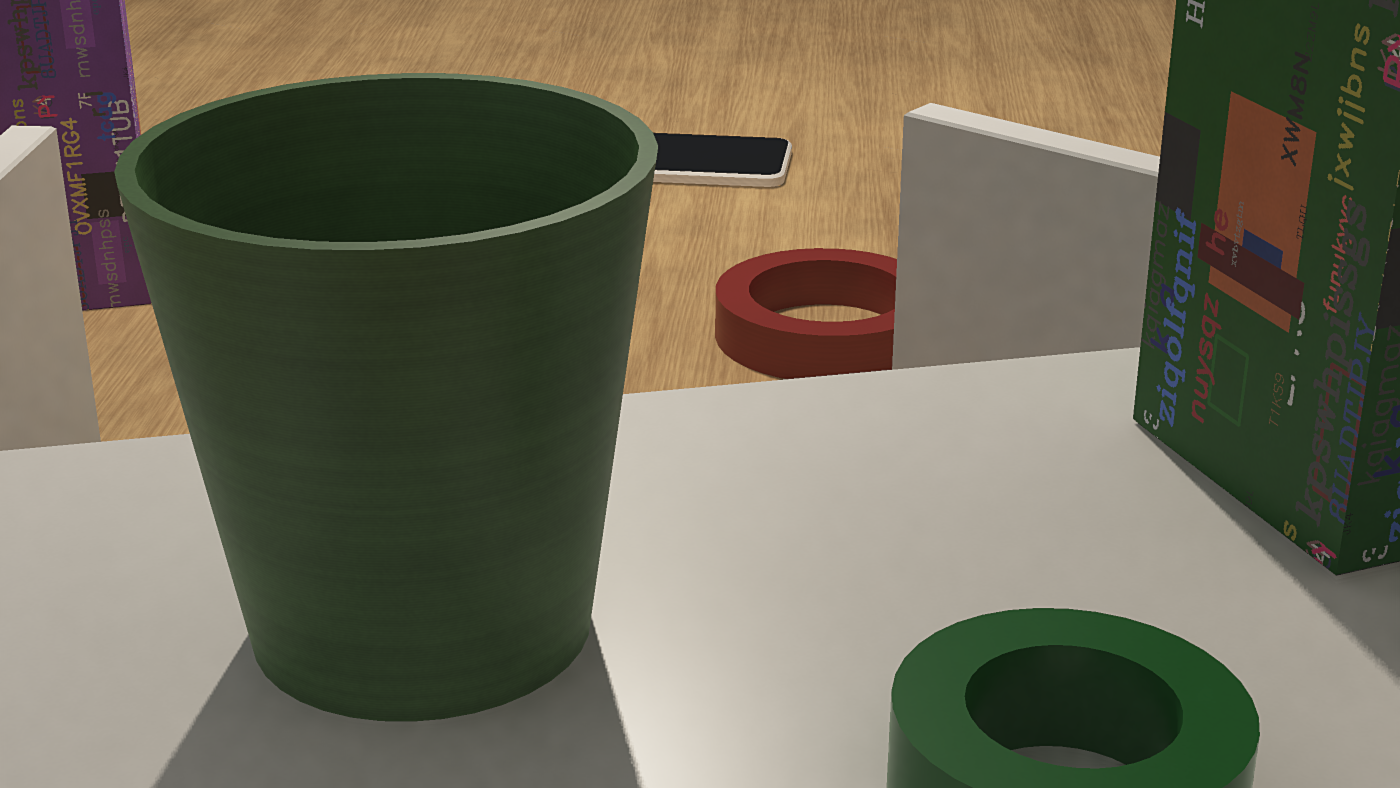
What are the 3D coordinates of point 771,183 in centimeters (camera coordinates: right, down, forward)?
(4.1, -12.1, 117.3)

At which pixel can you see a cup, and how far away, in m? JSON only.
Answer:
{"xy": [400, 368], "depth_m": 0.293}

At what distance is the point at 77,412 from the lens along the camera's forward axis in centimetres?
63.1

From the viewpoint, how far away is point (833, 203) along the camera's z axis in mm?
1153

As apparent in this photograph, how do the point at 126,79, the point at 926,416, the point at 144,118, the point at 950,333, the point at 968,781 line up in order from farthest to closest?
the point at 144,118
the point at 126,79
the point at 950,333
the point at 926,416
the point at 968,781

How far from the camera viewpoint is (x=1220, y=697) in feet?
0.997

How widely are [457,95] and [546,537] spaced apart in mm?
83

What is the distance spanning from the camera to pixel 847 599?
0.365 metres

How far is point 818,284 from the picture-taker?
101.8cm

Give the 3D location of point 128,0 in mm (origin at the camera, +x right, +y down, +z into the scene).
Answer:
(-434, -299, 1549)

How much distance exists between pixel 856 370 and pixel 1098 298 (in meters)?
0.346

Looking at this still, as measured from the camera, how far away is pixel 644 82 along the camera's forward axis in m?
1.361

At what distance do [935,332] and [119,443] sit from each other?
0.965 ft

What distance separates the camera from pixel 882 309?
1.009 m

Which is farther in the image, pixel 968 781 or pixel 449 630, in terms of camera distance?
pixel 449 630

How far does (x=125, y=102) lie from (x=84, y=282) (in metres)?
0.095

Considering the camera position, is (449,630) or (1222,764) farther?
(449,630)

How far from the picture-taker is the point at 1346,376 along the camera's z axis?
1.179 ft
